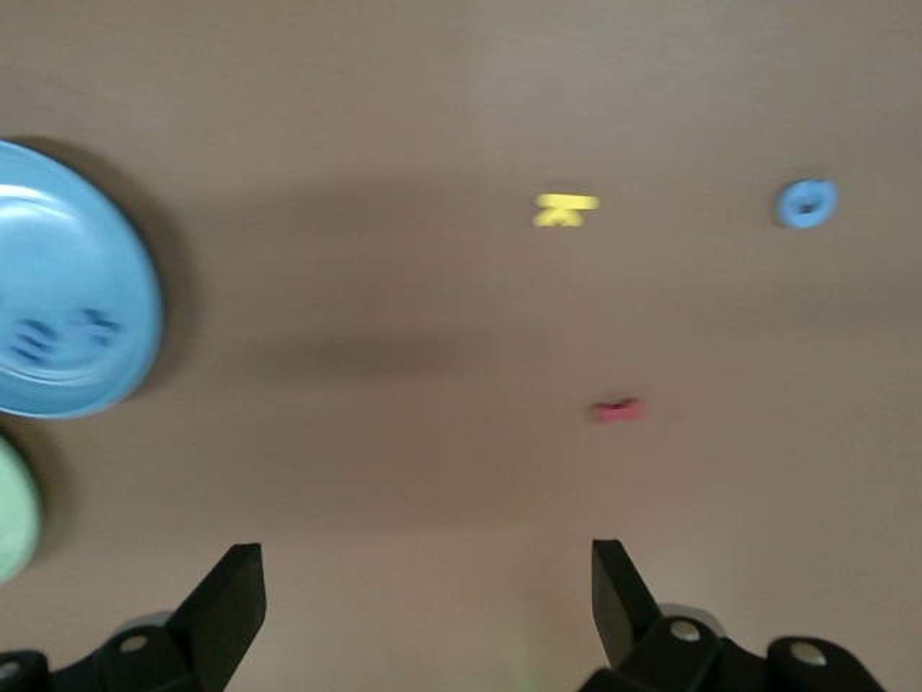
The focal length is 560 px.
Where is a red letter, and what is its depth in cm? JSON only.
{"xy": [615, 411], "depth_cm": 43.0}
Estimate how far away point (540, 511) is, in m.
0.472
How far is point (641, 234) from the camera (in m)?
0.385
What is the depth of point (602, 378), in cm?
42.6
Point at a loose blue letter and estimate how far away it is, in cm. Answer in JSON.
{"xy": [806, 202], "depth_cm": 36.9}
